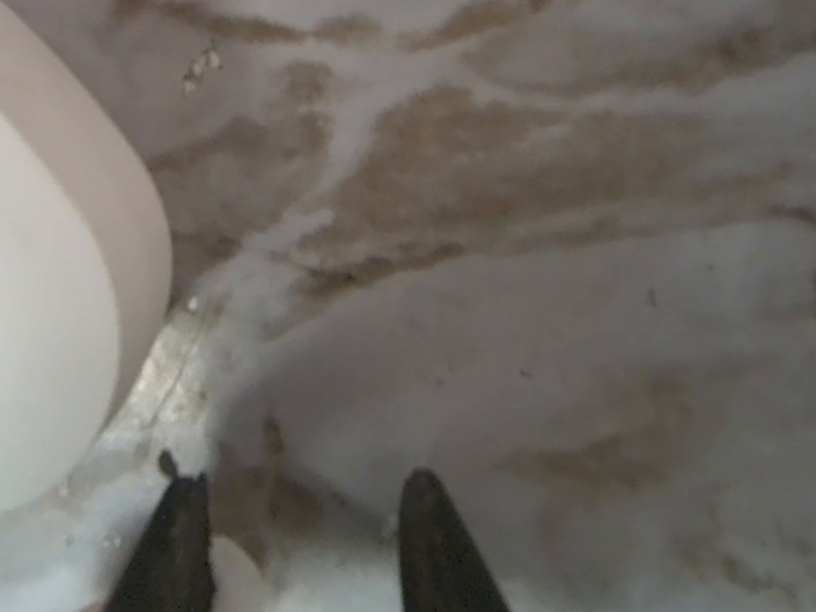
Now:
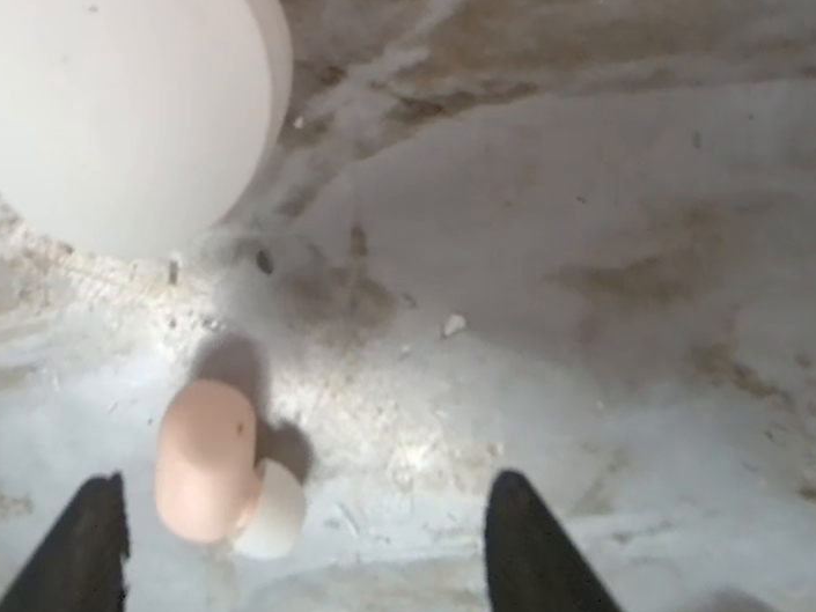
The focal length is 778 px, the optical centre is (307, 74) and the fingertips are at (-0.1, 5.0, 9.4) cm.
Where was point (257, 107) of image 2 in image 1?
[102, 331]
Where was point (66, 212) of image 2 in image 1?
out of view
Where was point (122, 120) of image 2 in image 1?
out of view
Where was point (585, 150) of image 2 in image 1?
[524, 317]
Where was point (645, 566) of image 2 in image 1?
out of view
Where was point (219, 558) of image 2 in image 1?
out of view
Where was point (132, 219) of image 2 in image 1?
out of view
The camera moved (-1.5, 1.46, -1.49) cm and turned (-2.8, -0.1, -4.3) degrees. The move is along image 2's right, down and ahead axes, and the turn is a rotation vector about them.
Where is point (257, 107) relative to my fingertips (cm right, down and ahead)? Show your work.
Same point in image 1: (102, 331)
Lens distortion: small
Corrected for the turn = (102, 331) rotated by (2.8, 0.1, 4.3) degrees = (89, 274)
Parallax in x = 89 - 257 = -168 px
Pixels from centre = 89 - 307 = -218 px
Depth = (focal length * move right - pixels from centre * move ahead) / parallax = (778 * (-1.5) - (-218) * (-1.49)) / (-168) = (-1167 - 324.82) / (-168) = -1491.82 / (-168) = 8.9 cm
Right of the camera = (x - centre x) * depth / focal length = (257 - 307) * 8.9 / 778 = -0.6 cm
Down from the camera = (y - centre y) * depth / focal length = (107 - 74) * 8.9 / 778 = 0.4 cm
Offset = (right, down, depth) - fingertips = (-0.6, 0.4, 8.9) - (-0.1, 5.0, 9.4) = (-0.5, -4.6, -0.5) cm
Would the fingertips close on that exact spot? no
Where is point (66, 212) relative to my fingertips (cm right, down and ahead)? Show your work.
Same point in image 1: out of view, so can't triangulate
Depth by eye ~ 9.6 cm
Right of the camera = (x - centre x) * depth / focal length = (66 - 307) * 9.6 / 778 = -3.0 cm
Down from the camera = (y - centre y) * depth / focal length = (212 - 74) * 9.6 / 778 = 1.7 cm
Offset = (right, down, depth) - fingertips = (-3.0, 1.7, 9.6) - (-0.1, 5.0, 9.4) = (-2.9, -3.3, 0.2) cm
Would the fingertips close on that exact spot? no
